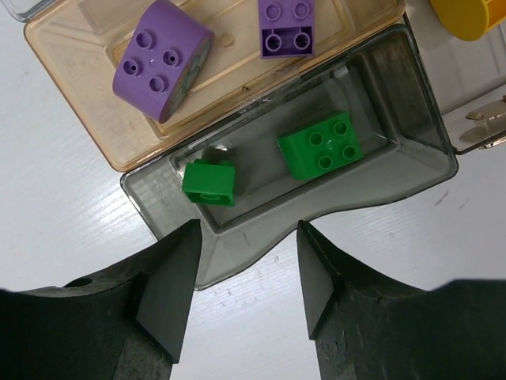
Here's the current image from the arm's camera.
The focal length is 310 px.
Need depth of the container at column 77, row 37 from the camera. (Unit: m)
About 0.172 meters
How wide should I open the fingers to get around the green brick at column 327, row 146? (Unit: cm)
About 3.0 centimeters
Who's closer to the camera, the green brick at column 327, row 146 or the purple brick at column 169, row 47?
The purple brick
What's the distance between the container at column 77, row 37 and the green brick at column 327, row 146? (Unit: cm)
About 15.6 centimeters
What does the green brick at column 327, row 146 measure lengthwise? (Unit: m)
About 0.046 meters
